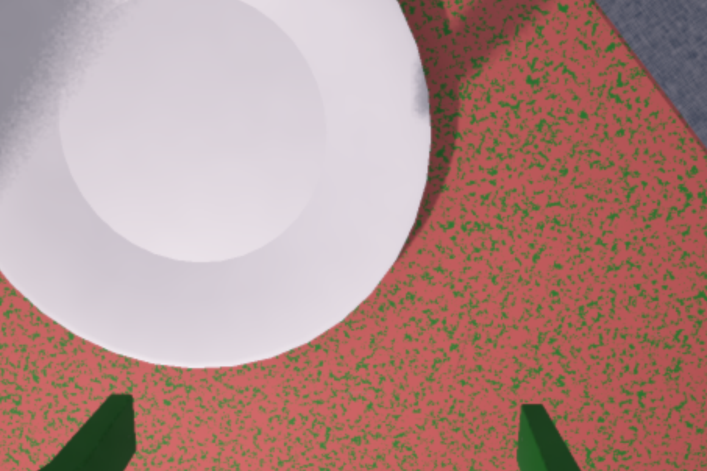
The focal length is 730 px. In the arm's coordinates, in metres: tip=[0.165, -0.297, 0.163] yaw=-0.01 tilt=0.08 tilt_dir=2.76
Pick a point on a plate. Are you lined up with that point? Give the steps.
Plate: pixel (183, 114)
Spot straight below the gripper: (368, 289)
Gap right in the image ≈ -0.079 m
Gap up in the image ≈ 0.065 m
Image right, in the arm's axes = (cos(yaw), sin(yaw)) = (cos(-0.01), sin(-0.01)) = (1.000, -0.010)
Image up, in the arm's axes = (-sin(yaw), cos(yaw)) = (0.010, 1.000)
Move = gap right * image right + gap up * image up = -0.079 * (1.000, -0.010) + 0.065 * (0.010, 1.000) = (-0.078, 0.066) m
New position = tip + move = (0.165, -0.297) + (-0.078, 0.066) = (0.087, -0.231) m
Length of the move = sqrt((-0.078)^2 + 0.066^2) = 0.102 m
Lined up (within 0.02 m)? 0.102 >= 0.02, so no
